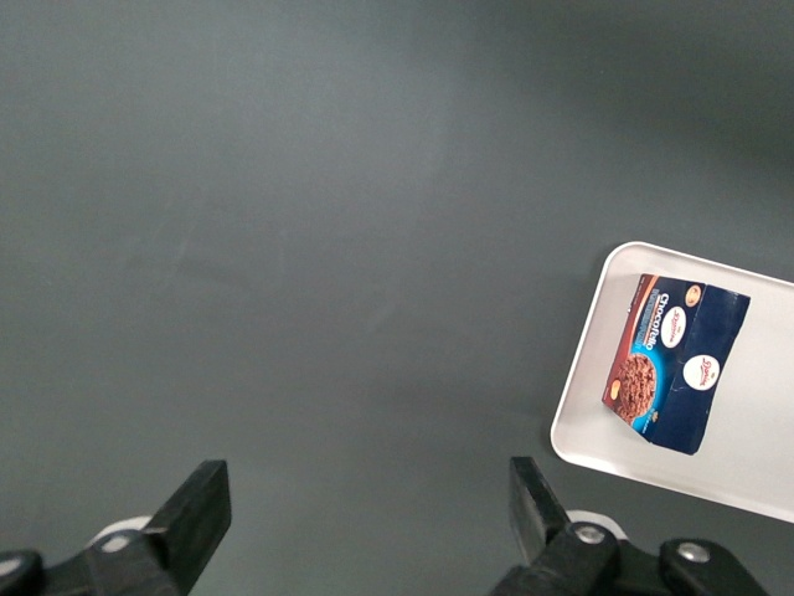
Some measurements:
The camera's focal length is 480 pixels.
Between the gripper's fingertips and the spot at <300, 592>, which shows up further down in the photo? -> the spot at <300, 592>
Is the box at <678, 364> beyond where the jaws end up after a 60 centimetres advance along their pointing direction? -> no
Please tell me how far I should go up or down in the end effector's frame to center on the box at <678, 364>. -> down 4.5 centimetres
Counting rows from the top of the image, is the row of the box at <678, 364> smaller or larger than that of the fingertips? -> smaller
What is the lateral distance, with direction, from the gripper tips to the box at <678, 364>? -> right 26.2 centimetres
